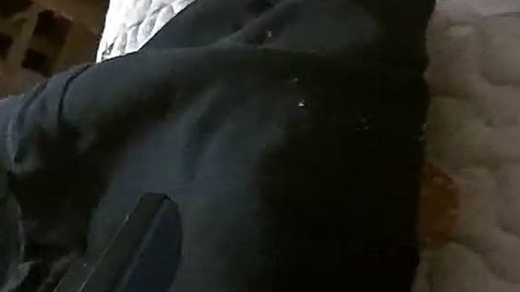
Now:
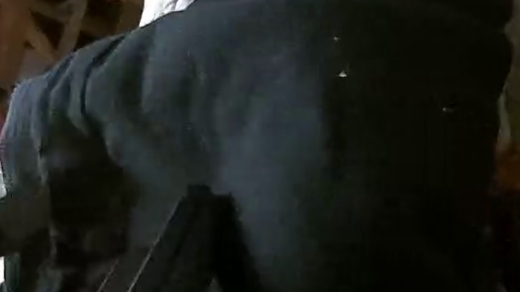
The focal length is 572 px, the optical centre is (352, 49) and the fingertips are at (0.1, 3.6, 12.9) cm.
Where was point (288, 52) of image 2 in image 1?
[238, 94]
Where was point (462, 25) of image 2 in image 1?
[387, 78]
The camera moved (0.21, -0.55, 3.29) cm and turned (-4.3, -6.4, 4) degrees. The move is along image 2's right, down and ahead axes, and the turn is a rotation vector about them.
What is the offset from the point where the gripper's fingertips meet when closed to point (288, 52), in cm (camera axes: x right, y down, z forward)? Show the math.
Same point in image 1: (238, 94)
Lens distortion: too large to triangulate
Estimated depth ~ 11.5 cm
Right of the camera = (x - centre x) * depth / focal length = (288 - 352) * 11.5 / 572 = -1.3 cm
Down from the camera = (y - centre y) * depth / focal length = (52 - 49) * 11.5 / 572 = 0.1 cm
From the fingertips = (right, down, depth) - fingertips = (-1.3, 0.1, 11.5) - (0.1, 3.6, 12.9) = (-1.4, -3.5, -1.4) cm
Between the fingers? no
